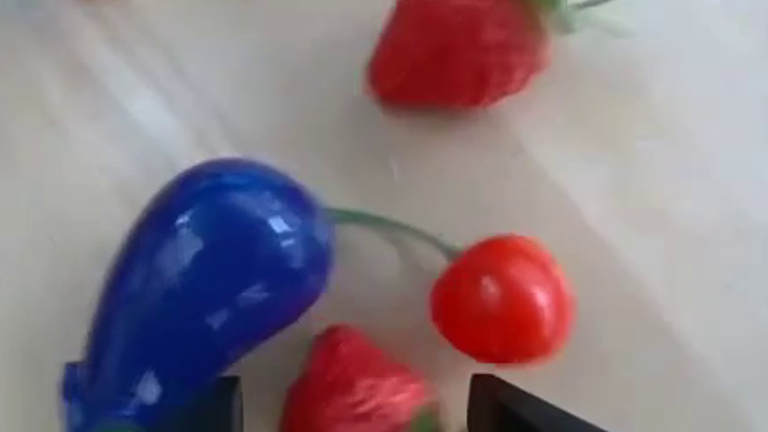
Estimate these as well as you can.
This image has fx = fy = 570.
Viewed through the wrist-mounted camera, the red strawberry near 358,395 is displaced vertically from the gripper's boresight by 0.1 inches up.
